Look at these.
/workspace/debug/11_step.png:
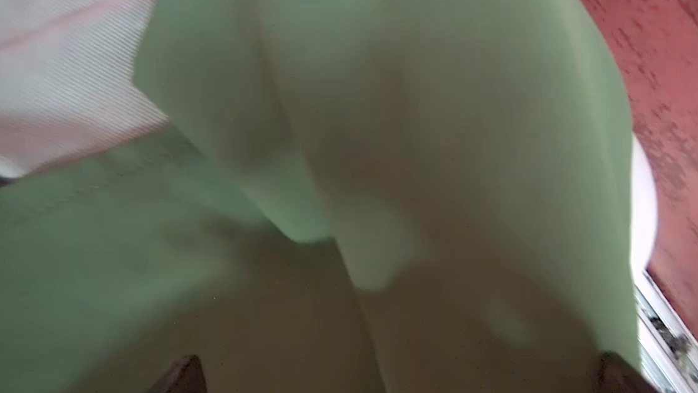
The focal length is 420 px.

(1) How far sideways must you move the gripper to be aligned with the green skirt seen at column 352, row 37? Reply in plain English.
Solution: That's 1.1 cm left.
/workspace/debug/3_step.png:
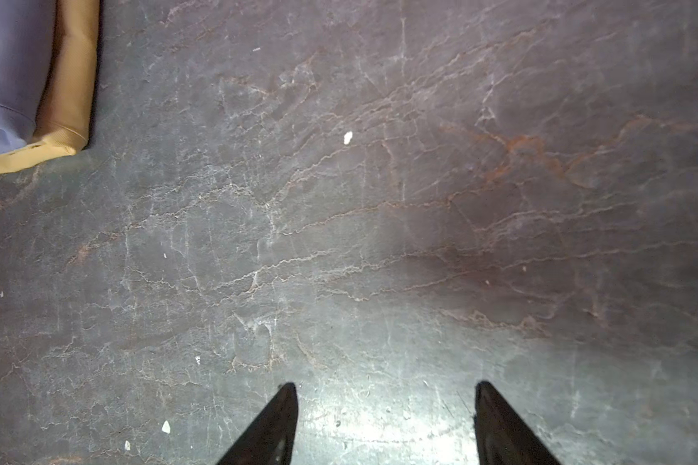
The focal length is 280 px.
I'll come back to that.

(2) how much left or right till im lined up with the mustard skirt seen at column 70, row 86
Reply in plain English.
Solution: Just about 26.1 cm left.
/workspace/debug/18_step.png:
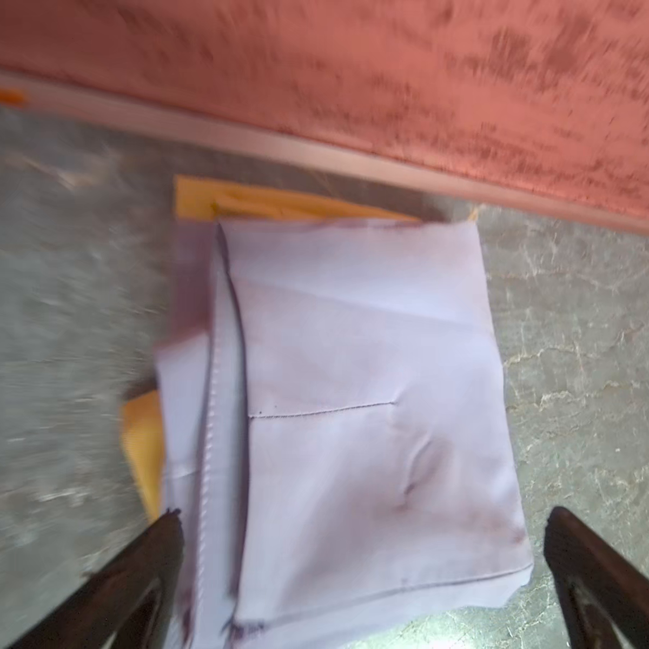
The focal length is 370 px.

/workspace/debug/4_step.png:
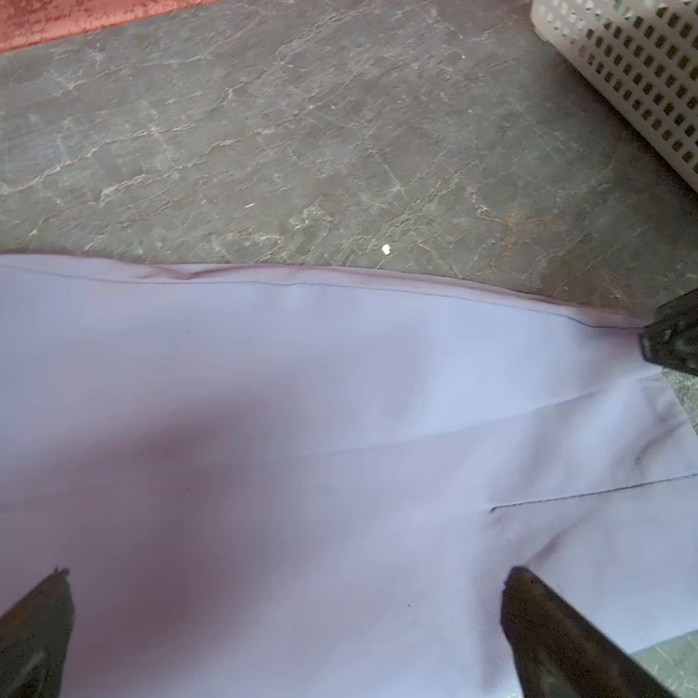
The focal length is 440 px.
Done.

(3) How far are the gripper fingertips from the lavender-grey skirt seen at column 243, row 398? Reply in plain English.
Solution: Roughly 15.5 cm.
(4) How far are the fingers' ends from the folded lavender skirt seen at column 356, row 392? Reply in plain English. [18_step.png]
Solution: 10.4 cm.
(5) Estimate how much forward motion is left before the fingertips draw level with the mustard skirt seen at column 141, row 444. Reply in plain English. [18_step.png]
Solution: Estimated 7.9 cm.
